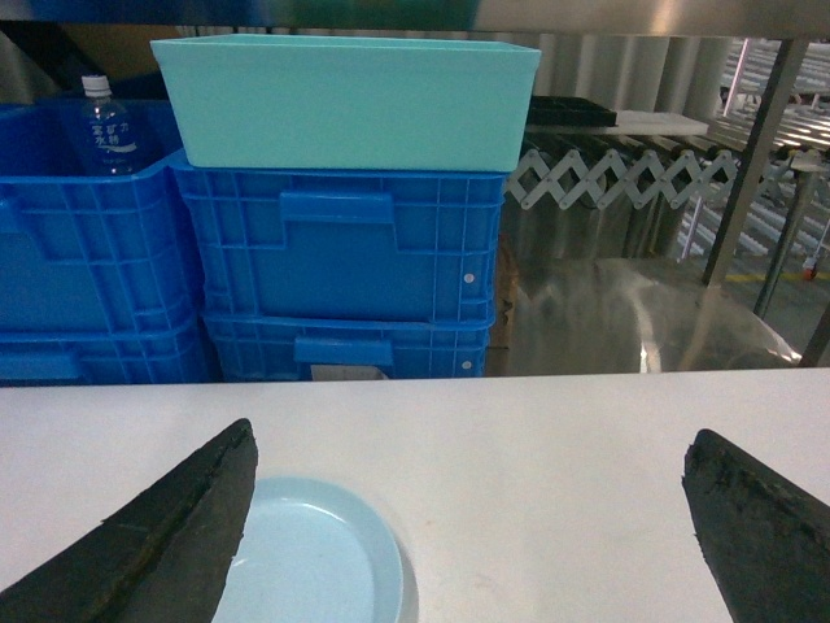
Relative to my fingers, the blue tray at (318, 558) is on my left.
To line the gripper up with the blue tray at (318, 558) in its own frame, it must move 25 centimetres down.
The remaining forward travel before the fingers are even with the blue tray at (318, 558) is 15 centimetres.
